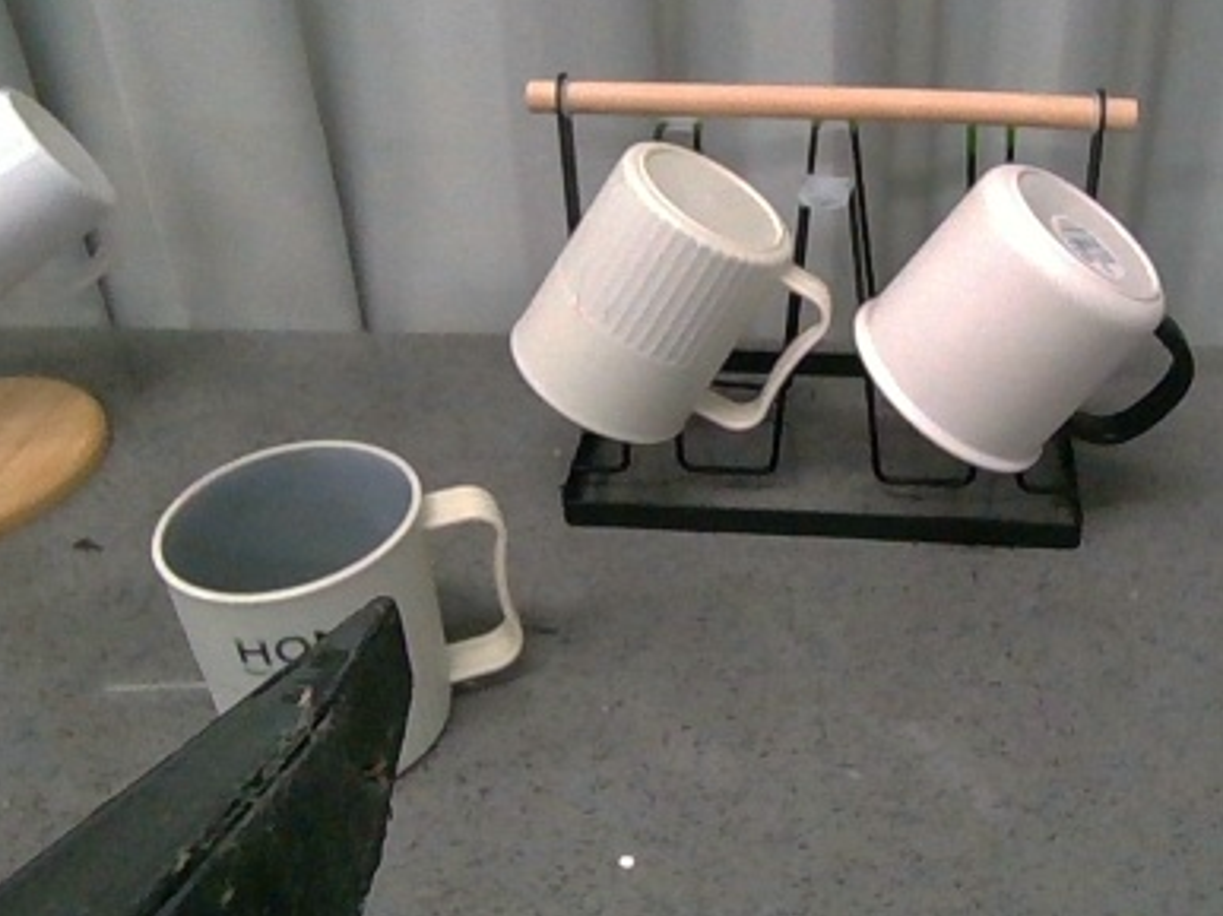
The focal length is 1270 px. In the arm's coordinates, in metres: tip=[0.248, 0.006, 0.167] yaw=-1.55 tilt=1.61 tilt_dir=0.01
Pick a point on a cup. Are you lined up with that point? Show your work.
Cup: pixel (286, 537)
Spot straight below the gripper: below the image
Offset right in the image ~ -0.194 m
Offset up in the image ~ 0.282 m
Image right, in the arm's axes = (cos(yaw), sin(yaw)) = (cos(-1.55), sin(-1.55)) = (0.021, -1.000)
Image up, in the arm's axes = (-sin(yaw), cos(yaw)) = (1.000, 0.021)
Move = offset right * image right + offset up * image up = -0.194 * (0.021, -1.000) + 0.282 * (1.000, 0.021) = (0.278, 0.200) m
Goal = tip + move = (0.248, 0.006) + (0.278, 0.200) = (0.526, 0.206) m
Distance to move = sqrt(0.278**2 + 0.200**2) = 0.342 m
Lined up (within 0.02 m)? 0.342 >= 0.02, so no
